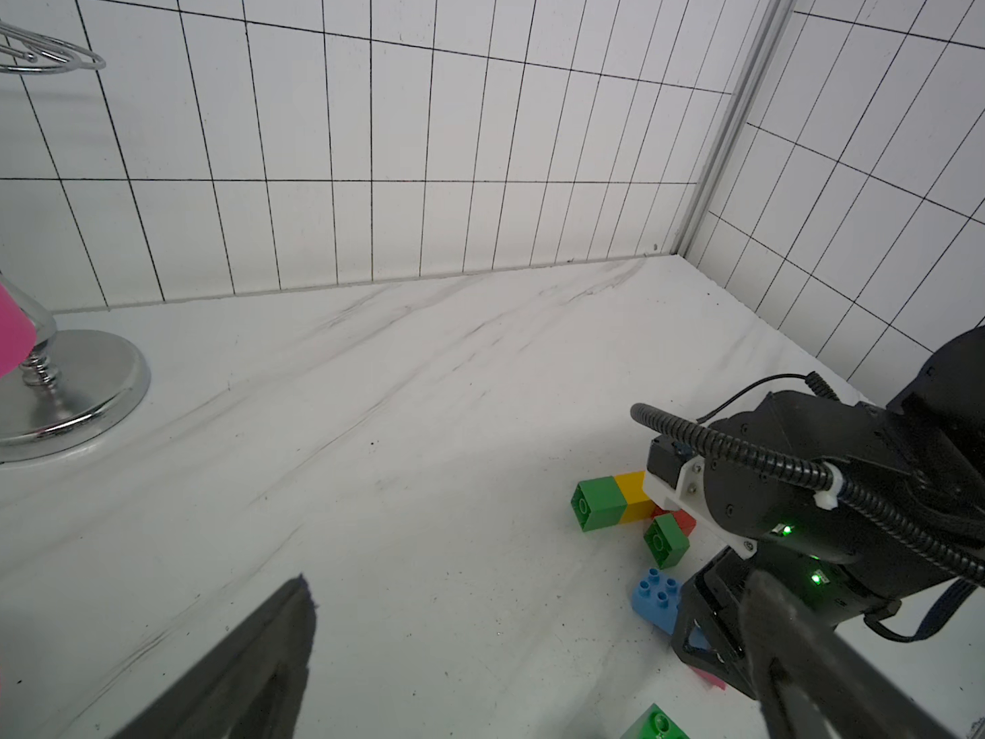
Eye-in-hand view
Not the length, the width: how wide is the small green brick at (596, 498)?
around 4.8 cm
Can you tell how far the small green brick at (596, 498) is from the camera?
around 41.7 cm
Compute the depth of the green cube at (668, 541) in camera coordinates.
around 40.0 cm
